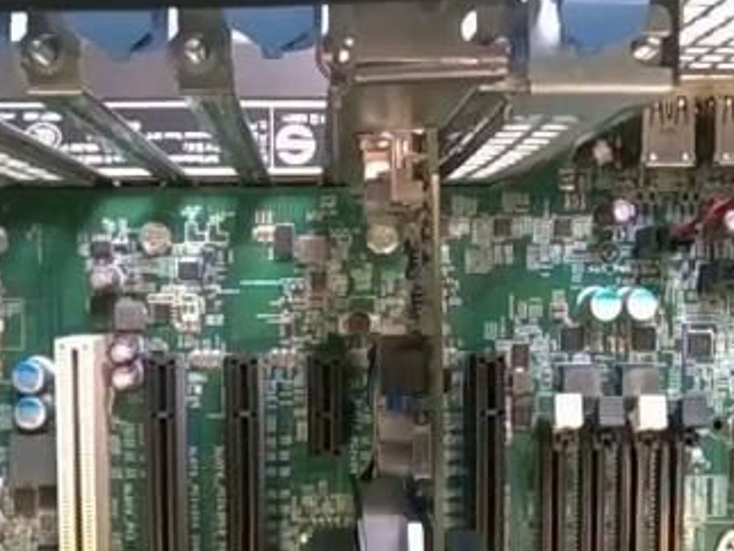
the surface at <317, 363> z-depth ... 22.9cm.
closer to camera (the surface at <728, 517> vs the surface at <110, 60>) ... The surface at <110, 60>.
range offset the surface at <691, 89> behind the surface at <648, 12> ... 8.9cm.
